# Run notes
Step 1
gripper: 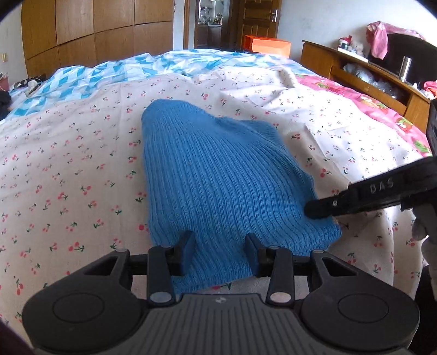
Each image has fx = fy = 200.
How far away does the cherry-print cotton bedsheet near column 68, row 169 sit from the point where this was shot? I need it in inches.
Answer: around 9.3 inches
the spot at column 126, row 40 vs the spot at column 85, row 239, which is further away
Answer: the spot at column 126, row 40
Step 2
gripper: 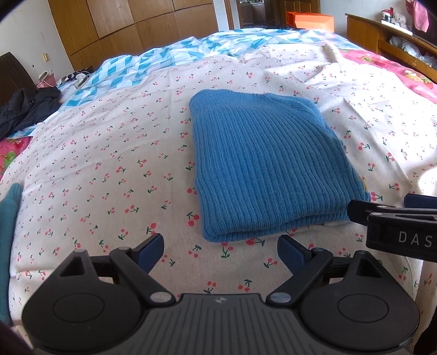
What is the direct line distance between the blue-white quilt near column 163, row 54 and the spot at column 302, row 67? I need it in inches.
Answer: around 21.7 inches
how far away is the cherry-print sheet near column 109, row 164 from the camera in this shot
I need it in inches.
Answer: around 11.7 inches
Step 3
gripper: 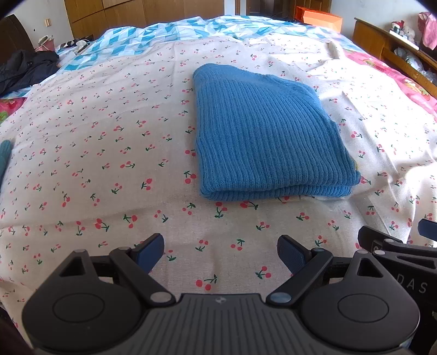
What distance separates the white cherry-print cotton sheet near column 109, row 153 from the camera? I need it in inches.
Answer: around 9.3 inches
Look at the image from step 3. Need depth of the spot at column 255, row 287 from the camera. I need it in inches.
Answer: around 5.8 inches
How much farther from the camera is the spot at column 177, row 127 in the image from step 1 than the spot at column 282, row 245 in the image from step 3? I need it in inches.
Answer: 4.2 inches
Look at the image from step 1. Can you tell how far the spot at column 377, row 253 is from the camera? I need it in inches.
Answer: around 6.4 inches
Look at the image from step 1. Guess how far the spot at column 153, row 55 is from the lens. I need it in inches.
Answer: around 70.0 inches
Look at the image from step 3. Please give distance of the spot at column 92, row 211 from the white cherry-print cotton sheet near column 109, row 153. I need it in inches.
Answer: around 3.3 inches
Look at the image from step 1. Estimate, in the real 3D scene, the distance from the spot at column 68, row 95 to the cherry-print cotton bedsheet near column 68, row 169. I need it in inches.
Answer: around 18.0 inches
